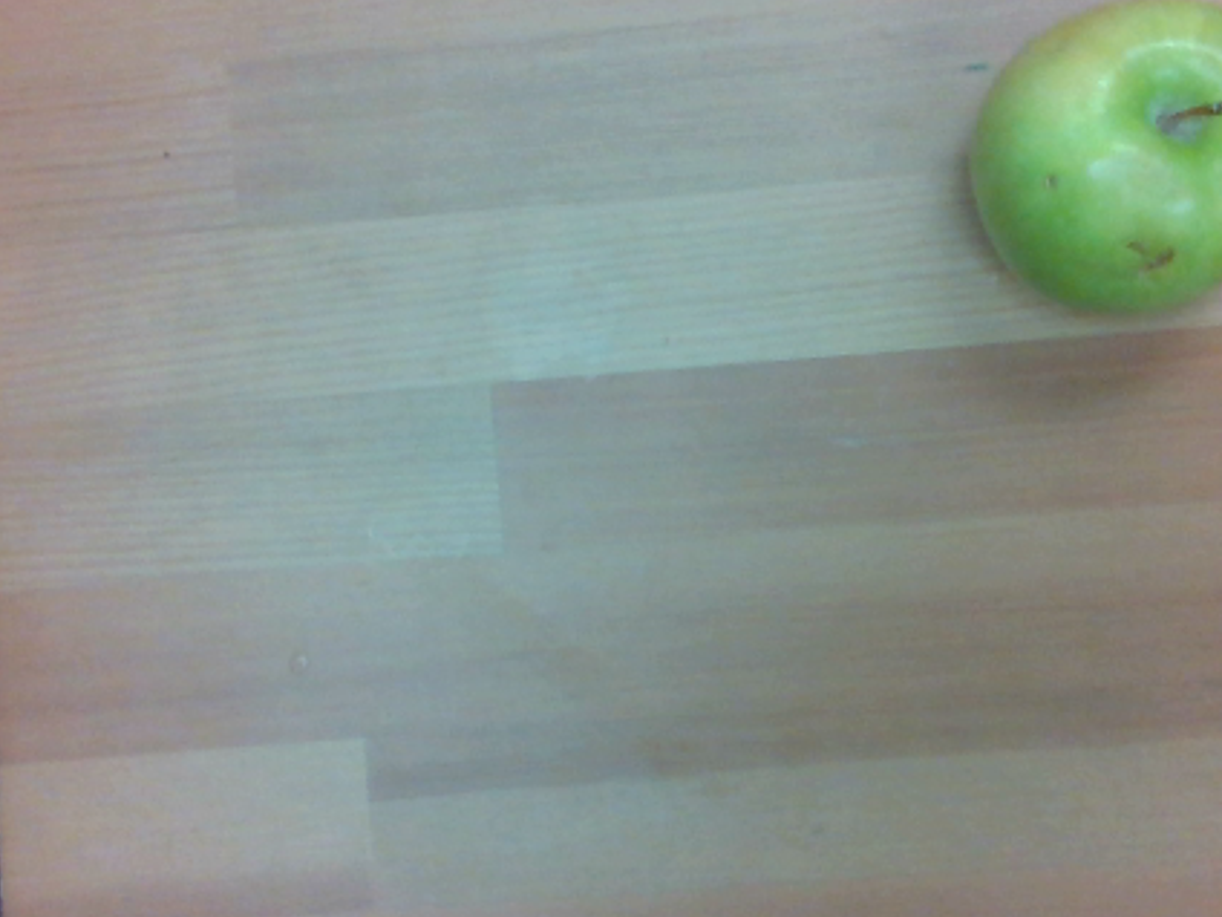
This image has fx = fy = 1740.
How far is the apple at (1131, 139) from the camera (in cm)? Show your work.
Actual span ~ 6.8 cm
Endpoints: (1071, 18), (1207, 288)
Apparent span = sqrt((1207 - 1071)**2 + (288 - 18)**2) = 302 px
Distance = focal length * actual span / apparent span = 1740 * 6.8 / 302 = 39.2 cm
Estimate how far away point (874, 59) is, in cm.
44.0
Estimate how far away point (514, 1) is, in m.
0.444
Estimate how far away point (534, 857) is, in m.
0.439
